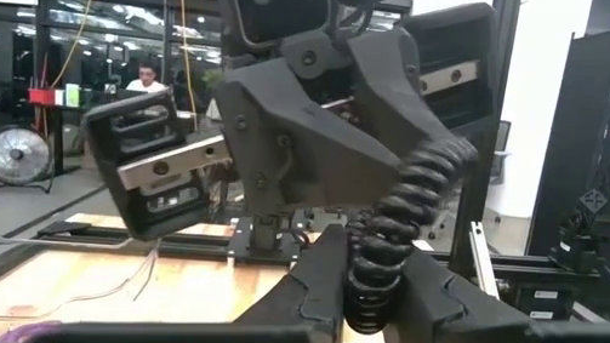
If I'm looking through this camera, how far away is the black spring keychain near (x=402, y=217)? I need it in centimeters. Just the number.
7.5
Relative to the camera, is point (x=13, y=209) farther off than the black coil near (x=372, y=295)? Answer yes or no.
Yes.
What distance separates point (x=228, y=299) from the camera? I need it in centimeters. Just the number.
56.1
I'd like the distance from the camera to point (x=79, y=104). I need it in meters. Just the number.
4.132
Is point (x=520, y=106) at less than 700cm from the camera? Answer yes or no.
Yes.
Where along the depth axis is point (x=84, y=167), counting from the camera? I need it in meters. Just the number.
4.649
